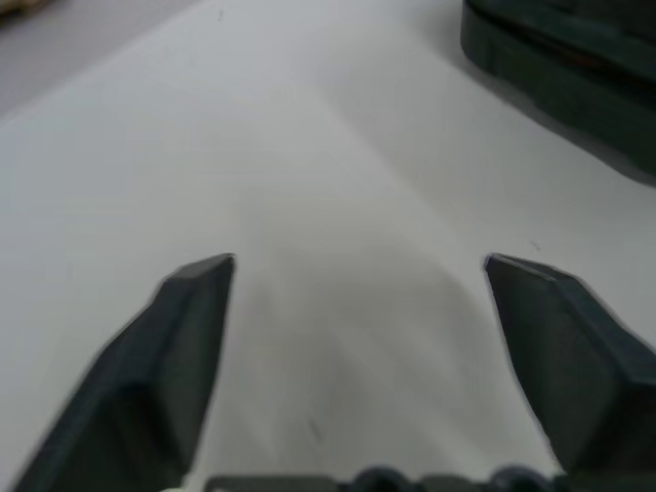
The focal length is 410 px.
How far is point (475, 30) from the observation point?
160mm

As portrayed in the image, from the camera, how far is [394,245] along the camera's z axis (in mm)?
140

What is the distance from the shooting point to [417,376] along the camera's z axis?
0.382 ft

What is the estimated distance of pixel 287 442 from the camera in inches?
4.32

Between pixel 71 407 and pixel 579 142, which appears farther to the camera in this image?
pixel 579 142

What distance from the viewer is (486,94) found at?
16.2cm

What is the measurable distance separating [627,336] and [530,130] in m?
0.108

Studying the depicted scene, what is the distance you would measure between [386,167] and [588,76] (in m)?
0.075

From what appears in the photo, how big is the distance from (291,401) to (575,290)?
0.078 metres

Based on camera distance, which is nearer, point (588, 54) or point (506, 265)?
point (506, 265)

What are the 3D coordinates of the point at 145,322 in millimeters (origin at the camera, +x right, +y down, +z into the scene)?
(-31, 13, 68)

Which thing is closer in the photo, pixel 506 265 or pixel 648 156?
pixel 506 265

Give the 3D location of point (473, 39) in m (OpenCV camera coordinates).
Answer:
(0.060, -0.085, 0.163)

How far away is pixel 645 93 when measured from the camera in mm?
127

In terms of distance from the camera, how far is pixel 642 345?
2.44 inches

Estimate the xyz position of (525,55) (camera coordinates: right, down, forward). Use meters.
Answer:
(0.074, -0.072, 0.149)

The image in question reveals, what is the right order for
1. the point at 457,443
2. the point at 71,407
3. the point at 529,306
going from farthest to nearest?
the point at 457,443 > the point at 529,306 > the point at 71,407

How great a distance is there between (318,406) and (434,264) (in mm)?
58

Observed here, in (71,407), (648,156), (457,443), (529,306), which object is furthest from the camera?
(648,156)

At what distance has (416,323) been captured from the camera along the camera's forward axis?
0.124 meters

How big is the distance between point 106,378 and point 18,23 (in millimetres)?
258

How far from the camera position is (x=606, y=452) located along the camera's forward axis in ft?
0.211

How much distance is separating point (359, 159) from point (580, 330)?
10.7cm
